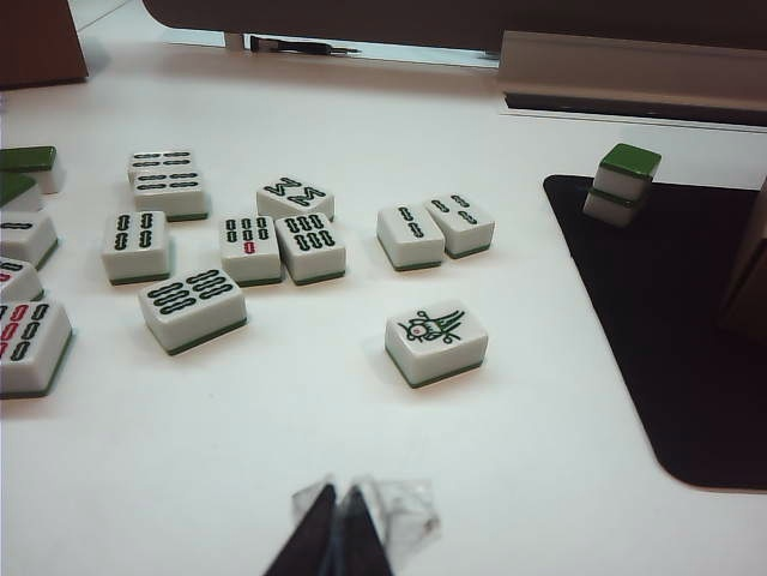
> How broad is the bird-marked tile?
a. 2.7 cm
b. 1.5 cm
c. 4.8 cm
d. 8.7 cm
c.
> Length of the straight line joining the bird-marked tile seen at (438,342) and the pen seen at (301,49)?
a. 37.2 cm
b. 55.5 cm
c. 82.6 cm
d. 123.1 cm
b.
